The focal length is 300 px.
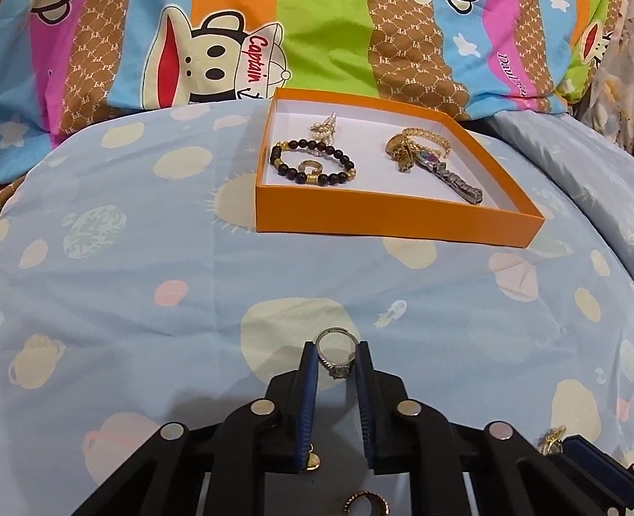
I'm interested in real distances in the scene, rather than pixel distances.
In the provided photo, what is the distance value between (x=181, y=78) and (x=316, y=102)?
20.5 cm

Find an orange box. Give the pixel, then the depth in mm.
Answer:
[384,219], 174 mm

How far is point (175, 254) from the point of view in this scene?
15.8 cm

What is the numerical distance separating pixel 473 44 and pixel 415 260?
1.799 feet

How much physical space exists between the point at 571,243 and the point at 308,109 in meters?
0.32

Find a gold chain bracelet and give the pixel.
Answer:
(421, 138)

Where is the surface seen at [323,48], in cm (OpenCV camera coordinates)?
(0.5, -32.2, 38.1)

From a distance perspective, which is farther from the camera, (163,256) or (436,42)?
(436,42)

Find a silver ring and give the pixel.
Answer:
(334, 352)

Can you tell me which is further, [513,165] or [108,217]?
[513,165]

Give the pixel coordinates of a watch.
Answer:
[453, 177]

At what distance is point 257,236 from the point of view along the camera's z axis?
0.17 meters

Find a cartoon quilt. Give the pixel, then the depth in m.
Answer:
(326, 28), 0.359 m

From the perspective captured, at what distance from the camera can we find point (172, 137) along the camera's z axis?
0.25m

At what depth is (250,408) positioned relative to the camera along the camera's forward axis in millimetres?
74

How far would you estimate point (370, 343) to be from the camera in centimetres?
13.5

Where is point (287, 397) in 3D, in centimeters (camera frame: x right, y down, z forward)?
(-0.9, 4.2, 8.4)

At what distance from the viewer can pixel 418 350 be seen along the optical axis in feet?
0.44

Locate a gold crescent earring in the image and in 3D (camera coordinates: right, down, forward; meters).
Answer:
(367, 512), at (0.018, 0.096, 0.083)

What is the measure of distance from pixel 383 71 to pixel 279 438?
1.574 feet

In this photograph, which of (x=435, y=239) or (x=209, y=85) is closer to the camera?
(x=435, y=239)

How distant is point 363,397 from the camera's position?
0.09 metres

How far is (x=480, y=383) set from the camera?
0.12m
